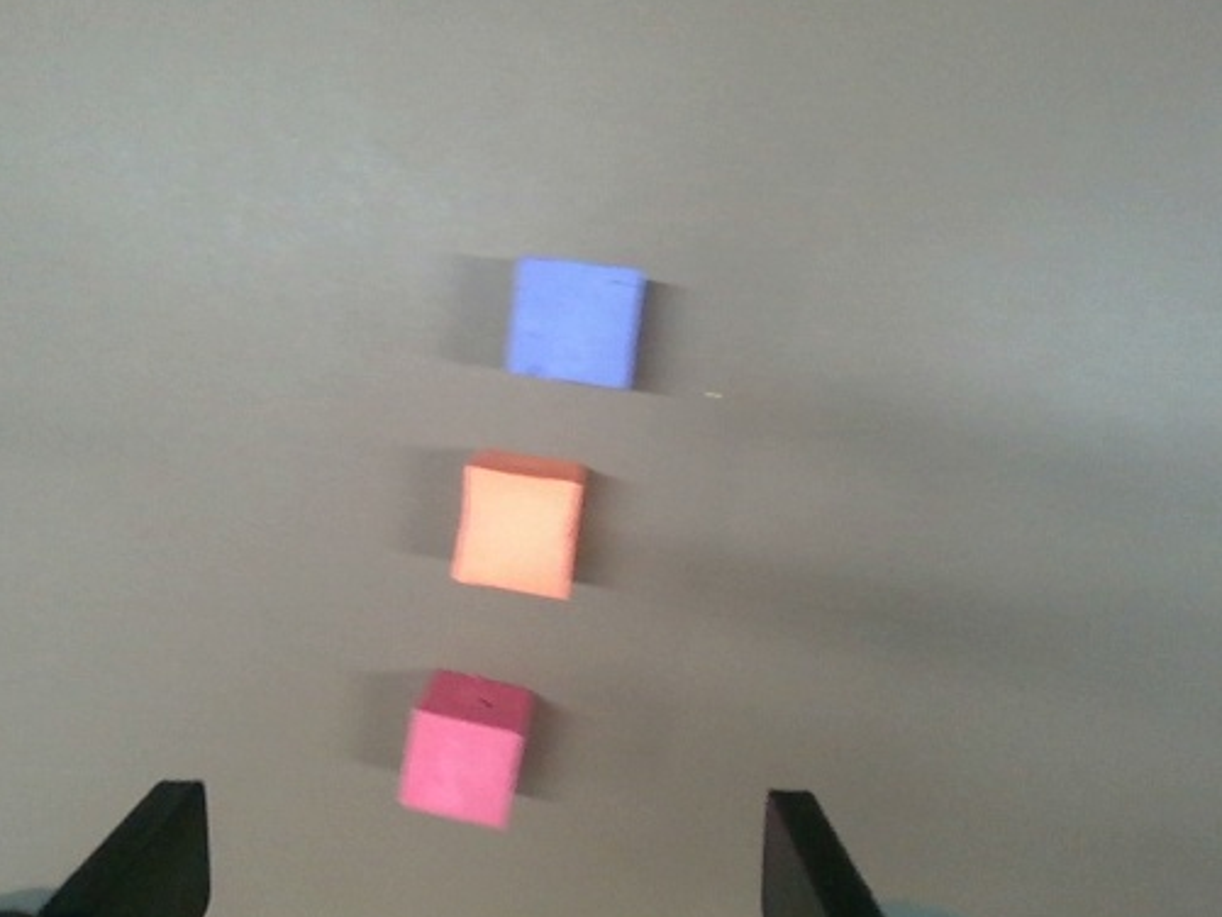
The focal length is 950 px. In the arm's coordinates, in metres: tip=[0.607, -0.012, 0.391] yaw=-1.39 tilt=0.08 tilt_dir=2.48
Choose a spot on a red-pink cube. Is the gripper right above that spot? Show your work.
Red-pink cube: at (471, 720)
Going straight down, the gripper lands at: (565, 517)
Error right in the image ≈ -0.054 m
Error up in the image ≈ -0.116 m
Image right, in the arm's axes = (cos(yaw), sin(yaw)) = (cos(-1.39), sin(-1.39)) = (0.180, -0.984)
Image up, in the arm's axes = (-sin(yaw), cos(yaw)) = (0.984, 0.180)
Move = error right * image right + error up * image up = -0.054 * (0.180, -0.984) + (-0.116) * (0.984, 0.180) = (-0.124, 0.032) m
New position = tip + move = (0.607, -0.012) + (-0.124, 0.032) = (0.483, 0.020) m
Length of the move = sqrt((-0.124)^2 + 0.032^2) = 0.128 m
Lined up (within 0.02 m)? 0.128 >= 0.02, so no
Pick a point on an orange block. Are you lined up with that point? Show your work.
Orange block: at (520, 498)
Going straight down, the gripper lands at: (565, 517)
Error right in the image ≈ -0.024 m
Error up in the image ≈ 0.009 m
Image right, in the arm's axes = (cos(yaw), sin(yaw)) = (cos(-1.39), sin(-1.39)) = (0.180, -0.984)
Image up, in the arm's axes = (-sin(yaw), cos(yaw)) = (0.984, 0.180)
Move = error right * image right + error up * image up = -0.024 * (0.180, -0.984) + 0.009 * (0.984, 0.180) = (0.005, 0.025) m
New position = tip + move = (0.607, -0.012) + (0.005, 0.025) = (0.612, 0.013) m
Length of the move = sqrt(0.005^2 + 0.025^2) = 0.025 m
Lined up (within 0.02 m)? 0.025 >= 0.02, so no
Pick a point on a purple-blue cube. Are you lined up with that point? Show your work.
Purple-blue cube: at (574, 310)
Going straight down, the gripper lands at: (565, 517)
Error right in the image ≈ 0.005 m
Error up in the image ≈ 0.104 m
Image right, in the arm's axes = (cos(yaw), sin(yaw)) = (cos(-1.39), sin(-1.39)) = (0.180, -0.984)
Image up, in the arm's axes = (-sin(yaw), cos(yaw)) = (0.984, 0.180)
Move = error right * image right + error up * image up = 0.005 * (0.180, -0.984) + 0.104 * (0.984, 0.180) = (0.103, 0.014) m
New position = tip + move = (0.607, -0.012) + (0.103, 0.014) = (0.710, 0.002) m
Length of the move = sqrt(0.103^2 + 0.014^2) = 0.104 m
Lined up (within 0.02 m)? 0.104 >= 0.02, so no
